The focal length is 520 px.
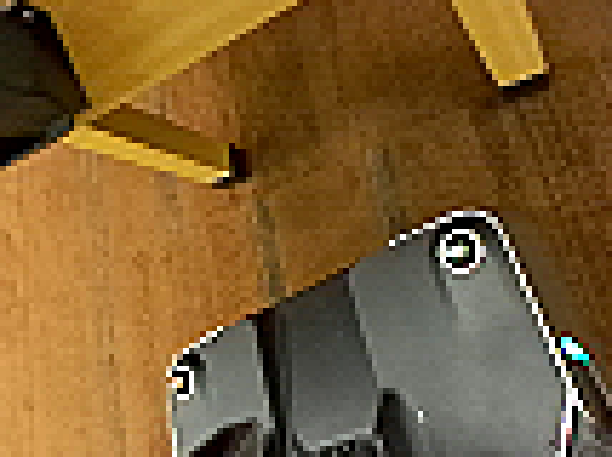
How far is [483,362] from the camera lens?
587mm

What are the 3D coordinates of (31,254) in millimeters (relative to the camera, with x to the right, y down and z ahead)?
(-903, 85, 1776)

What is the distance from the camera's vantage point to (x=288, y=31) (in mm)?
1217

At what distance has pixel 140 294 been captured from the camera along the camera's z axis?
1439 mm

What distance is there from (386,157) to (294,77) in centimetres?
32.3

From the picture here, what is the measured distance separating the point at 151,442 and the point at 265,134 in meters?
0.835

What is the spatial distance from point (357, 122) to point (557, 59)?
0.397m

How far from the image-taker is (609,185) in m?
0.788

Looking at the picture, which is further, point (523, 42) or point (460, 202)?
point (460, 202)

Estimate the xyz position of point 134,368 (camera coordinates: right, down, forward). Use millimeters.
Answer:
(-458, 377, 1428)

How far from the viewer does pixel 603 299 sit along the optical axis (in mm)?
778

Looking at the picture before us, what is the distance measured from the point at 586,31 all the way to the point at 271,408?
0.793 meters

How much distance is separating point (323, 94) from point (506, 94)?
15.85 inches

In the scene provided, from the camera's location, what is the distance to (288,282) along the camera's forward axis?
3.720ft

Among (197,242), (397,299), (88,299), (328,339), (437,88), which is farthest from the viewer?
(88,299)

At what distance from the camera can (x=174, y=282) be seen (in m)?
1.358

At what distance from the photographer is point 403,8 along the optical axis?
1040mm

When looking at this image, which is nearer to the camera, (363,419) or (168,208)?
(363,419)

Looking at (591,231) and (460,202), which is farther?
(460,202)

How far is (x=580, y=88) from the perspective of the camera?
2.709 ft

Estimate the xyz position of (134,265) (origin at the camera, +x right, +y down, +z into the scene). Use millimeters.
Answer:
(-469, 102, 1462)

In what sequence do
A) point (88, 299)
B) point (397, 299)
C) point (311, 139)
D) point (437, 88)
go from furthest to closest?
1. point (88, 299)
2. point (311, 139)
3. point (437, 88)
4. point (397, 299)

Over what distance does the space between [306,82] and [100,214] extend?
78.8 cm
